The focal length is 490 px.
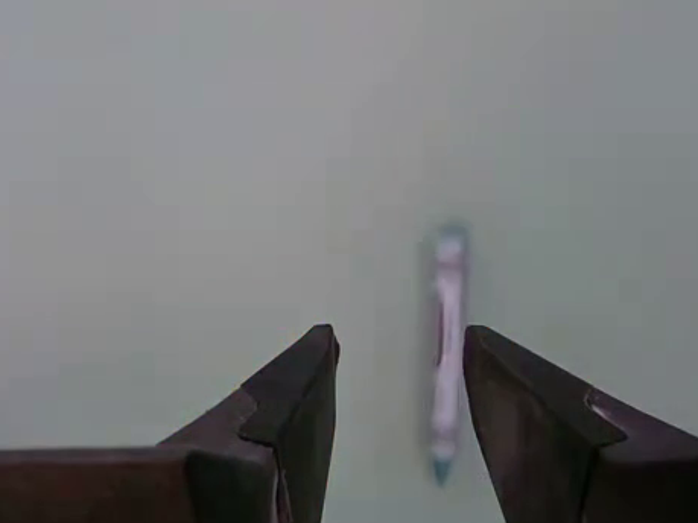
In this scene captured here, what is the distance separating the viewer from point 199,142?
0.19 m

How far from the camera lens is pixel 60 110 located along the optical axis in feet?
0.65

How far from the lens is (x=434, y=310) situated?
0.593 feet

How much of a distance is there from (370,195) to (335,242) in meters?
0.02

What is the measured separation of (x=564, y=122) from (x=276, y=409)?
0.462 ft

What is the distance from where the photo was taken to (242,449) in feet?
0.19

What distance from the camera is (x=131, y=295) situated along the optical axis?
0.21 metres

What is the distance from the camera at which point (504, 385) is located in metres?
0.08

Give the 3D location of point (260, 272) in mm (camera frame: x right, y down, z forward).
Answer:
(-35, 4, 194)

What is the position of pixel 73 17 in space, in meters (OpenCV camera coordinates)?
(-0.107, -0.095, 0.191)

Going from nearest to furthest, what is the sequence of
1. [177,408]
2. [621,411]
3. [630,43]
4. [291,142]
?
[621,411] → [630,43] → [291,142] → [177,408]

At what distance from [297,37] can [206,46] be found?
3.5 centimetres

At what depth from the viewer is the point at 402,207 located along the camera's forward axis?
7.01 inches

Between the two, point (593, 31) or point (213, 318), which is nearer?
point (593, 31)

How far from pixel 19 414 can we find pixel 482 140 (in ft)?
0.78

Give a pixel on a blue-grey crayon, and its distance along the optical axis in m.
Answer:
(446,351), 0.183 m

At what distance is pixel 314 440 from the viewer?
7.9 cm

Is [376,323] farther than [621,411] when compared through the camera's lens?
Yes
